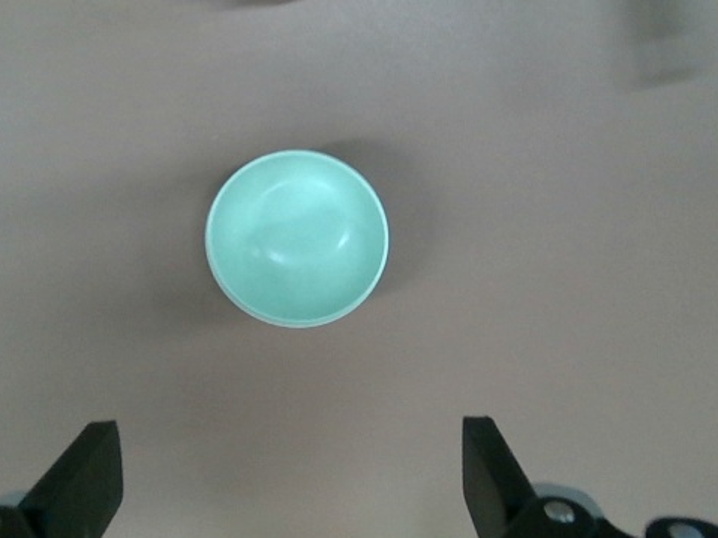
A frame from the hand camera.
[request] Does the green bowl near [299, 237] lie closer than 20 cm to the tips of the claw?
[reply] No.
